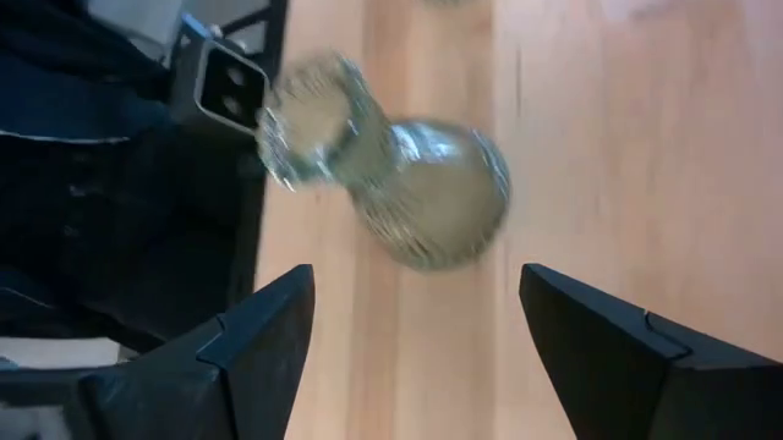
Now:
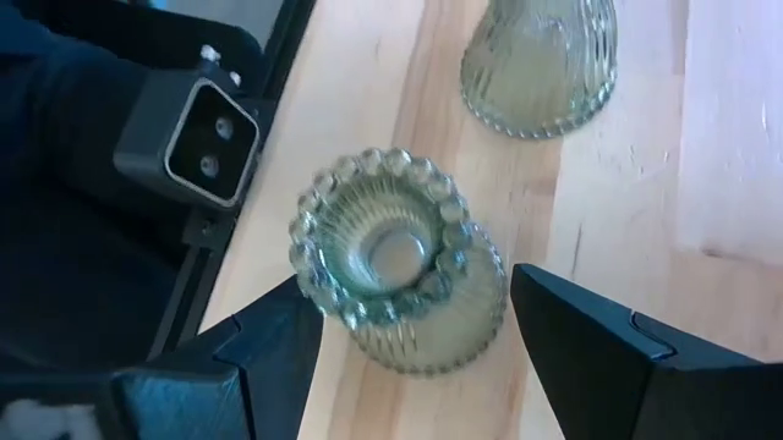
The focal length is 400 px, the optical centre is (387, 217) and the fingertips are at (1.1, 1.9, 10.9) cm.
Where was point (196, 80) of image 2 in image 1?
[205, 40]
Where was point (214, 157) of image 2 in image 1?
[234, 98]
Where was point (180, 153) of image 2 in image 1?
[207, 95]
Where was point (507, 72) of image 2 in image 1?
out of view
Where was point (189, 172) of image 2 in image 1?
[217, 108]
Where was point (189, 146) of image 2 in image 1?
[212, 91]
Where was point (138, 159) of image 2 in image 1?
[182, 106]
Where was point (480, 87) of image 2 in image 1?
out of view
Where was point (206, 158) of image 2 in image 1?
[227, 98]
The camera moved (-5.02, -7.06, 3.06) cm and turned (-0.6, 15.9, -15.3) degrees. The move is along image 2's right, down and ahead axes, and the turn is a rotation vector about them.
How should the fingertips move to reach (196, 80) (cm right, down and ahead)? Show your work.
Same point in image 1: (205, 40)
Lens distortion: small
With the camera's turn undone = (205, 40) rotated by (0.6, -15.9, 15.3) degrees = (116, -61)
Parallax in y = -61 - 80 = -141 px
Pixels from centre = -61 - 217 = -278 px
Depth = (focal length · move down - pixels from centre · move ahead) / parallax = (400 · (-7.06) - (-278) · 3.06) / (-141) = (-2824 - (-850.68)) / (-141) = -1973.32 / (-141) = 14.0 cm
Right of the camera ≈ -6.8 cm
Down from the camera ≈ -4.9 cm
From the fingertips = (right, down, depth) - fingertips = (-6.8, -4.9, 14.0) - (1.1, 1.9, 10.9) = (-7.9, -6.8, 3.1) cm
Would the fingertips close on that exact spot? no
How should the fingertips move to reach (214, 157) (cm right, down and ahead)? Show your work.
Same point in image 1: (234, 98)
Lens distortion: small
With the camera's turn undone = (234, 98) rotated by (0.6, -15.9, 15.3) degrees = (135, 17)
Parallax in y = 17 - 157 = -140 px
Pixels from centre = 17 - 217 = -200 px
Depth = (focal length · move down - pixels from centre · move ahead) / parallax = (400 · (-7.06) - (-200) · 3.06) / (-140) = (-2824 - (-612)) / (-140) = -2212 / (-140) = 15.8 cm
Right of the camera = (x - centre x) · depth / focal length = (214 - 387) · 15.8 / 400 = -6.8 cm
Down from the camera = (y - centre y) · depth / focal length = (157 - 217) · 15.8 / 400 = -2.4 cm
From the fingertips = (right, down, depth) - fingertips = (-6.8, -2.4, 15.8) - (1.1, 1.9, 10.9) = (-7.9, -4.3, 4.9) cm
Would the fingertips close on that exact spot? no
